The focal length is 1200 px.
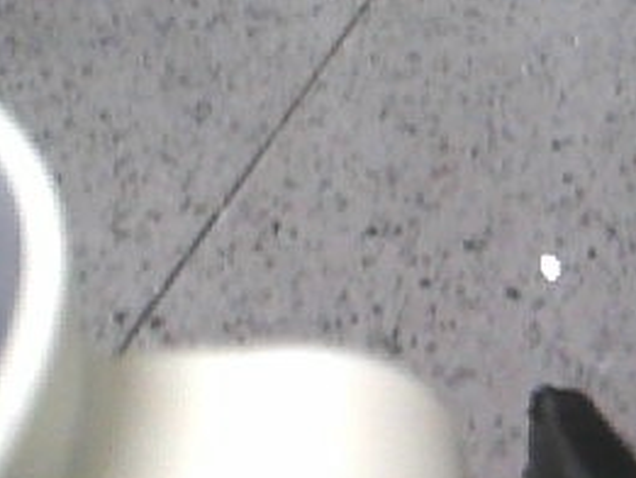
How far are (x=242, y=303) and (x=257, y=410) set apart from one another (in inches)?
4.98

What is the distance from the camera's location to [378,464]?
8.0 centimetres

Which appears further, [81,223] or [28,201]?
[81,223]

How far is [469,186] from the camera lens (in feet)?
0.738

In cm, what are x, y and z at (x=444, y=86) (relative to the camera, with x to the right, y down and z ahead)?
(2.7, -3.2, 24.9)

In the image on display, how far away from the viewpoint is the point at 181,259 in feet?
0.715

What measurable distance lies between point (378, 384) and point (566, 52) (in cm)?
18.4

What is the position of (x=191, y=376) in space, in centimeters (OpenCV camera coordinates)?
(-0.9, 0.9, 8.4)

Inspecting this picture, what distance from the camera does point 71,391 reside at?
7.7cm

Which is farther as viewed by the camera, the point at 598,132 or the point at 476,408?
the point at 598,132

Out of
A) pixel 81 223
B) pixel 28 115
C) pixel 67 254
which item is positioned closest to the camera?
pixel 67 254

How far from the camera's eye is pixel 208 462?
79 millimetres

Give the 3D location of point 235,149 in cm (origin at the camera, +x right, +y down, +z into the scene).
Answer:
(-1.6, -1.8, 24.0)

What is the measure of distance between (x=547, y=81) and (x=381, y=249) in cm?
6.0

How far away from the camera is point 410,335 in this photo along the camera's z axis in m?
0.198

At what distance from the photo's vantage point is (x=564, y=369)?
0.622 feet

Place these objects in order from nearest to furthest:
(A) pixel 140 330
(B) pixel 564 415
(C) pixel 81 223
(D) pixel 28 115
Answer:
1. (B) pixel 564 415
2. (A) pixel 140 330
3. (C) pixel 81 223
4. (D) pixel 28 115

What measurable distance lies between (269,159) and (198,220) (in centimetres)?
2.1

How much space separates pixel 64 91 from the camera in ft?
0.859

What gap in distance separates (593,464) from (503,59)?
16.8 cm

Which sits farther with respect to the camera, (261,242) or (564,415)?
(261,242)

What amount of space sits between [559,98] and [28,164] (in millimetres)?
173

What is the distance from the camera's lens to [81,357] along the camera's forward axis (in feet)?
0.263
